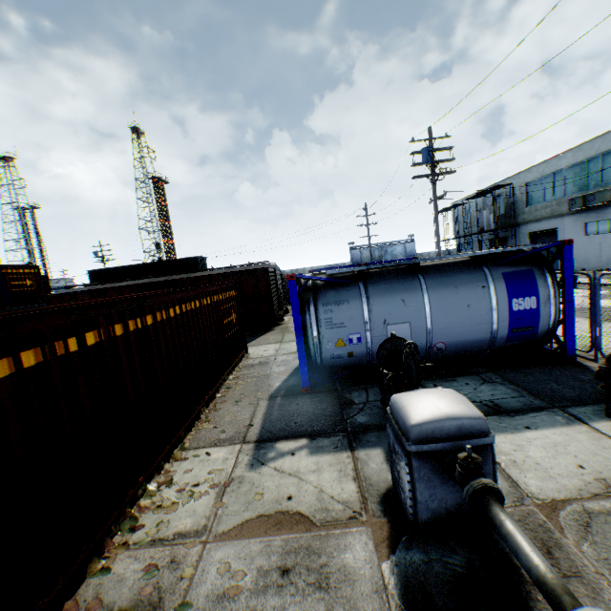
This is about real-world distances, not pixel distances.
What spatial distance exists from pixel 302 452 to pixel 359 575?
2291 mm

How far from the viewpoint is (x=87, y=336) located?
396 centimetres

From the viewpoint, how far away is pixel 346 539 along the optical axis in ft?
11.5

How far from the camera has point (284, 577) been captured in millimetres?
3156

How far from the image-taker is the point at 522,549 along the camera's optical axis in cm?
212

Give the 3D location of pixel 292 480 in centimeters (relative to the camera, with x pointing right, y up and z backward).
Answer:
(-19, -263, -459)

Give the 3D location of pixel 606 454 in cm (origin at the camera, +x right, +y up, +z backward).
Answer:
(423, -210, -429)

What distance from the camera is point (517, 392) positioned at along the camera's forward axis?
6387mm

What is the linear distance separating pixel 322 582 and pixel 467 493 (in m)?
1.72

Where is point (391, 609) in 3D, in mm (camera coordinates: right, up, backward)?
(775, -2727, -2740)

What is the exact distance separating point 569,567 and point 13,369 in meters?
5.66

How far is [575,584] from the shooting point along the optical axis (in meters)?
2.75

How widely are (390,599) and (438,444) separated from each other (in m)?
1.45

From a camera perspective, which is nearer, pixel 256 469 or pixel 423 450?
pixel 423 450

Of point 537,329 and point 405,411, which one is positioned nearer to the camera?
point 405,411

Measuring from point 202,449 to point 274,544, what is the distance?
2.73 metres

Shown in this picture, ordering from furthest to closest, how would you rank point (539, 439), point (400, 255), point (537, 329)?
point (400, 255)
point (537, 329)
point (539, 439)

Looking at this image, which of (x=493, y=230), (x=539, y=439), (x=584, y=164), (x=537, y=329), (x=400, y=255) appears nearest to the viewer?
(x=539, y=439)

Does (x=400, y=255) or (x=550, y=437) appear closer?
(x=550, y=437)

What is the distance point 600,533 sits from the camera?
319 cm

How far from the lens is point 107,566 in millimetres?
3533

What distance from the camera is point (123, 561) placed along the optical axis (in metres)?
3.58

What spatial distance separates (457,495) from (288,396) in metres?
4.84
